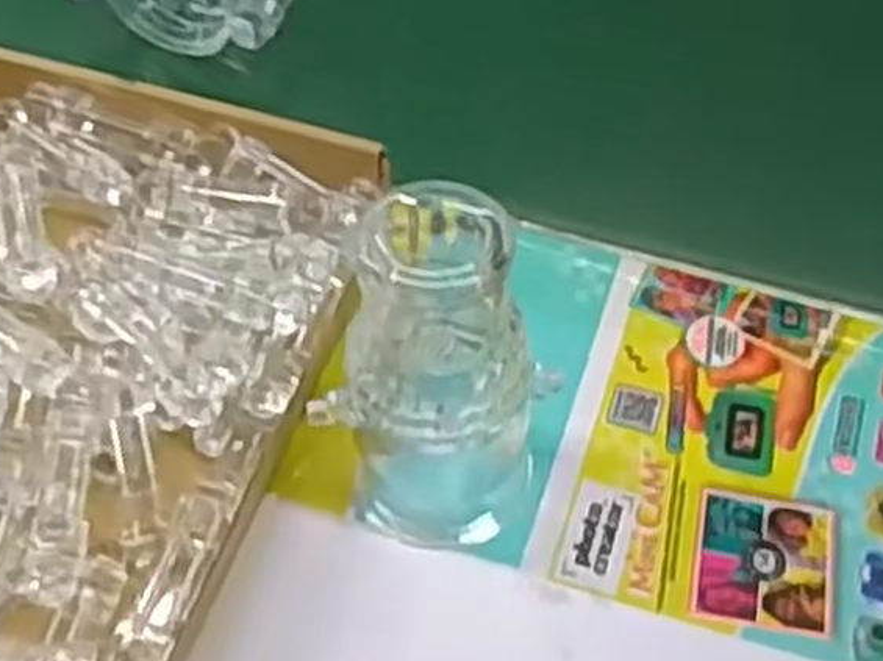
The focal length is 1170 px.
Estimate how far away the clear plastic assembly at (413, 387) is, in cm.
46.3
